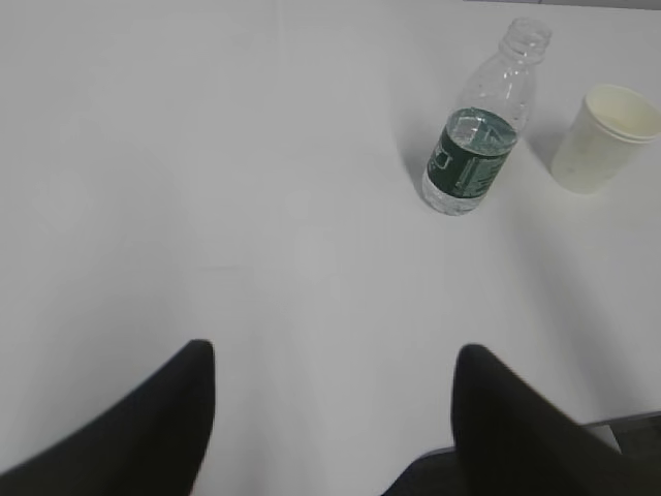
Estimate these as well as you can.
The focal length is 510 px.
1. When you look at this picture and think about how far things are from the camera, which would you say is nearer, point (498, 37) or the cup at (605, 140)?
The cup at (605, 140).
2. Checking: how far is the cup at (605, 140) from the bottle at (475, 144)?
Around 14 cm.
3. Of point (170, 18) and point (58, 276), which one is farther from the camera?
Point (170, 18).
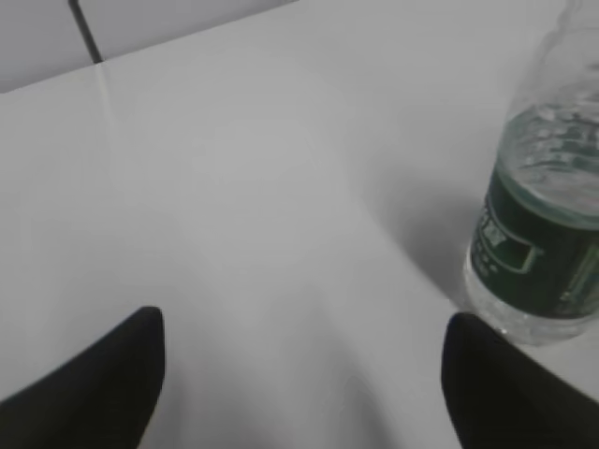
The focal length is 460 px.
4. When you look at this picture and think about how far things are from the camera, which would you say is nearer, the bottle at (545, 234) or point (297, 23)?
The bottle at (545, 234).
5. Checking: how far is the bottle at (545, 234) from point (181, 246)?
Around 18 cm.
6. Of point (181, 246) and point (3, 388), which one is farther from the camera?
Point (181, 246).
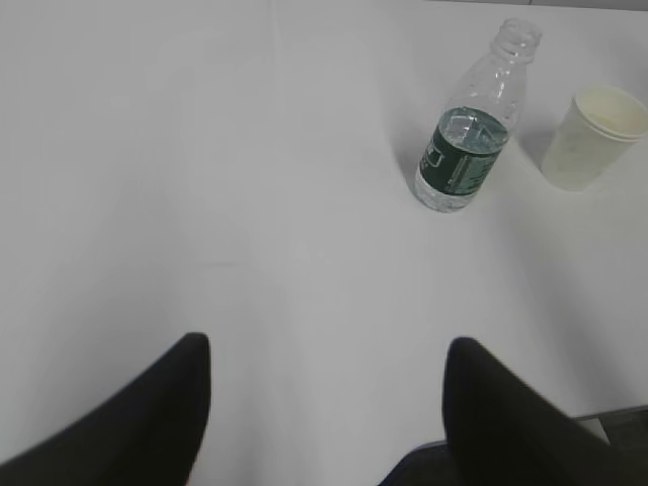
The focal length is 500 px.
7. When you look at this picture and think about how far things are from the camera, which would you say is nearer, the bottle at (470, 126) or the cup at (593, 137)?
The bottle.
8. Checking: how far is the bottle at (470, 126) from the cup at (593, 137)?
Around 14 cm.
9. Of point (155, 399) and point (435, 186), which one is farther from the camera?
Point (435, 186).
